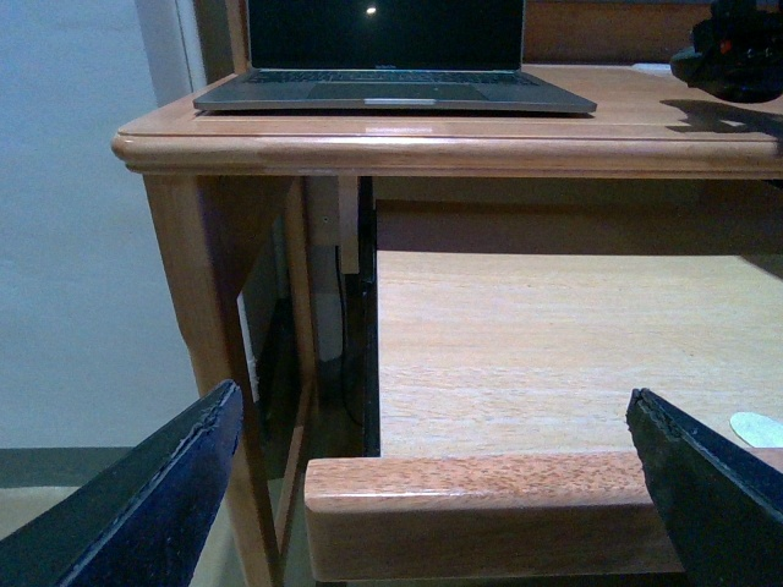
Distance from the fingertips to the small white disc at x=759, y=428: 17.6 centimetres.
